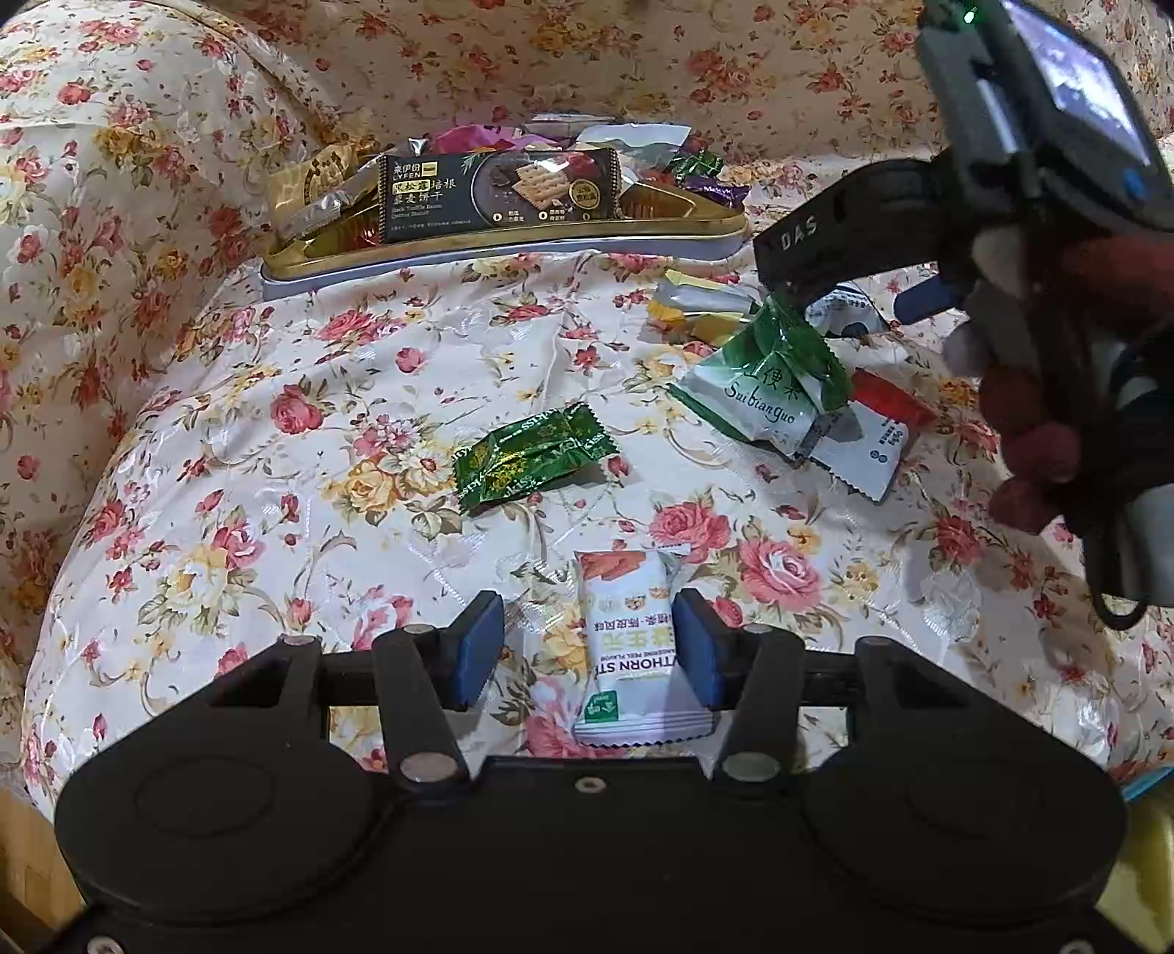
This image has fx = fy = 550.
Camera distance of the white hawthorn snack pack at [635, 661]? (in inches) 5.8 inches
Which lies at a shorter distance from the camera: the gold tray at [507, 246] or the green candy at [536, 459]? the green candy
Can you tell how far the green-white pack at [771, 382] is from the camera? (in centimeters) 19.7 centimeters
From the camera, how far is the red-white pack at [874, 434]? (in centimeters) 20.0 centimeters
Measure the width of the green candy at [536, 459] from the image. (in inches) 1.0 inches
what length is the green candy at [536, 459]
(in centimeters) 5.6 centimeters
